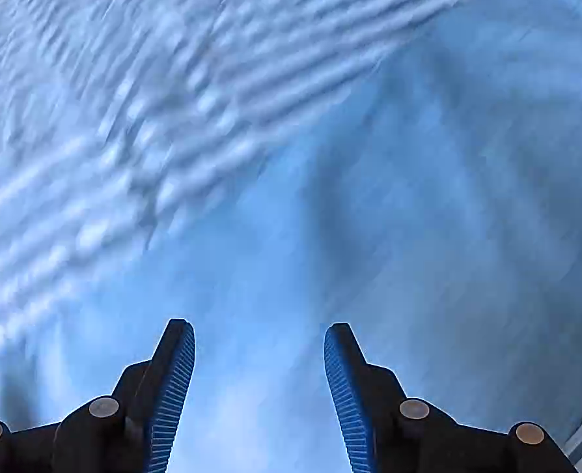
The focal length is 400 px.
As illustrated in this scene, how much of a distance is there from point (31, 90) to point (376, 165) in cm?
23.8

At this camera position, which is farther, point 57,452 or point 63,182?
point 63,182

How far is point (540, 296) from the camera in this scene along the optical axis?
0.586ft

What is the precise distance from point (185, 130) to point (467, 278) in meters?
0.167

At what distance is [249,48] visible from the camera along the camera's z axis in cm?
23.2

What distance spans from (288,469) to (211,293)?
8.8cm

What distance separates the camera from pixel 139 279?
0.183 m

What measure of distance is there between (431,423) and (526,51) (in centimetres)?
27.9

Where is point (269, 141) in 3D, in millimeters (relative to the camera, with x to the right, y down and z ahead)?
(-11, -50, 209)

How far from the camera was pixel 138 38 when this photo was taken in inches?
9.36

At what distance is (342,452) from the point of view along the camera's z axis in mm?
157

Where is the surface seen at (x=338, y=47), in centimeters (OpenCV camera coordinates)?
(3.2, -11.8, 23.1)

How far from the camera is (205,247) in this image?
0.619ft

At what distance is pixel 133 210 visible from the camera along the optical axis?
0.196m

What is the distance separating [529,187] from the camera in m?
0.199

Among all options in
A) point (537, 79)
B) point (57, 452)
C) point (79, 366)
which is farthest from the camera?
point (537, 79)

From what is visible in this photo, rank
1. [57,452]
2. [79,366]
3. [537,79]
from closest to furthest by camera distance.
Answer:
[57,452] < [79,366] < [537,79]

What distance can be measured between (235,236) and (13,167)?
6.10 inches

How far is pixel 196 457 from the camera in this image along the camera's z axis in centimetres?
15.5

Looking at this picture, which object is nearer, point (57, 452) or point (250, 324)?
point (57, 452)

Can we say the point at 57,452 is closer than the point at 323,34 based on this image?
Yes

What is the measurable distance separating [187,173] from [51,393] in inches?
5.32

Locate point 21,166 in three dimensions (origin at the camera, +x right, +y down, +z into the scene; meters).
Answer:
(-0.168, -0.043, 0.207)
